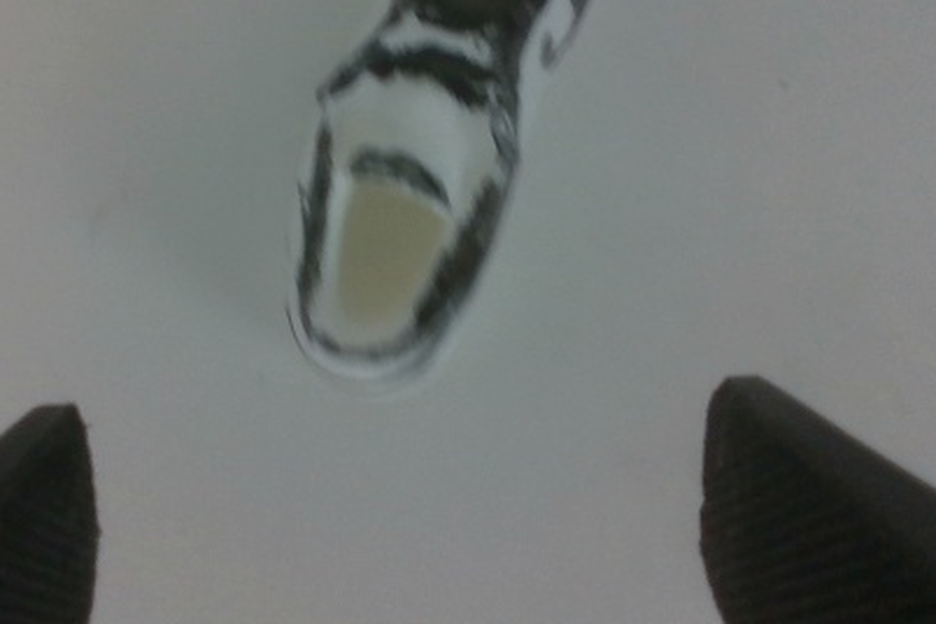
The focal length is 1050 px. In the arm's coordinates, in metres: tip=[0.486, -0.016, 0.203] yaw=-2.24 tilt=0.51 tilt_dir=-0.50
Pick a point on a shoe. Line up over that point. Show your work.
Shoe: at (427, 98)
Where the gripper would land: (455, 387)
Offset right in the picture ≈ 0.000 m
Offset up in the picture ≈ 0.065 m
Picture right, in the arm's axes = (cos(yaw), sin(yaw)) = (cos(-2.24), sin(-2.24)) = (-0.620, -0.784)
Picture up, in the arm's axes = (-sin(yaw), cos(yaw)) = (0.784, -0.620)
Move = offset right × picture right + offset up × picture up = 0.000 × (-0.620, -0.784) + 0.065 × (0.784, -0.620) = (0.051, -0.040) m
New position = tip + move = (0.486, -0.016) + (0.051, -0.040) = (0.537, -0.056) m
Distance to move = √(0.051² + (-0.040)²) = 0.065 m
Already lined up (within 0.02 m)? 0.065 ≥ 0.02, so no
